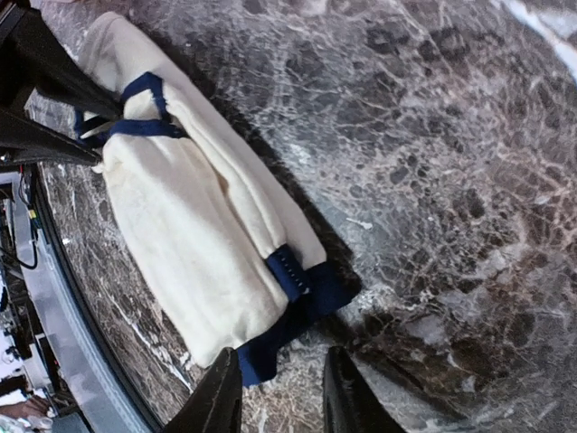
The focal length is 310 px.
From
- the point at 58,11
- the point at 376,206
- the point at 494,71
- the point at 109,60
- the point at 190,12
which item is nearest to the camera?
the point at 494,71

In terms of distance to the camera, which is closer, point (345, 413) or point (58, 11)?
point (345, 413)

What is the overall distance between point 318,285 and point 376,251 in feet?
0.066

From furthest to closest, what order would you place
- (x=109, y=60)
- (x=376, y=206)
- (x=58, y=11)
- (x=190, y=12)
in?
1. (x=58, y=11)
2. (x=109, y=60)
3. (x=190, y=12)
4. (x=376, y=206)

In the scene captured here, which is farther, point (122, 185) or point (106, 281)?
point (106, 281)

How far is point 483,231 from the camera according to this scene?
0.071m

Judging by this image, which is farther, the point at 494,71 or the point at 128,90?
the point at 128,90

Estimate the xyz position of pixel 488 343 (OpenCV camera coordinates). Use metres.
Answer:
(0.059, 0.037, 0.073)

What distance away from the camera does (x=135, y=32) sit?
0.434 ft

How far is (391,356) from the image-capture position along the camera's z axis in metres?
0.091

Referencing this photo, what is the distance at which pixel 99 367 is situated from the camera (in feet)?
0.914

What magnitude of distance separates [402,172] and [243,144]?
0.183ft

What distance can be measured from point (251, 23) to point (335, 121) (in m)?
0.053

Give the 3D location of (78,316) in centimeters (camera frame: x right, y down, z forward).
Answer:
(-24.5, 11.8, 29.2)

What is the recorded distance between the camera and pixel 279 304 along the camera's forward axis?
89 millimetres

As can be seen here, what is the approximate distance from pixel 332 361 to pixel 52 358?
2.978ft

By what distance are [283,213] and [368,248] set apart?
0.029 meters

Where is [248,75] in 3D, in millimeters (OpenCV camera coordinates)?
(-15, -52, 106)

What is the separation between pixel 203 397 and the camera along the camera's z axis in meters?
0.069

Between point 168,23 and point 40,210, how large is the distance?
1.250 feet

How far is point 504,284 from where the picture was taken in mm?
69

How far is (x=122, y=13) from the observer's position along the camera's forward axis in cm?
15.5

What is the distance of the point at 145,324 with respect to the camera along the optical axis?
0.186 m
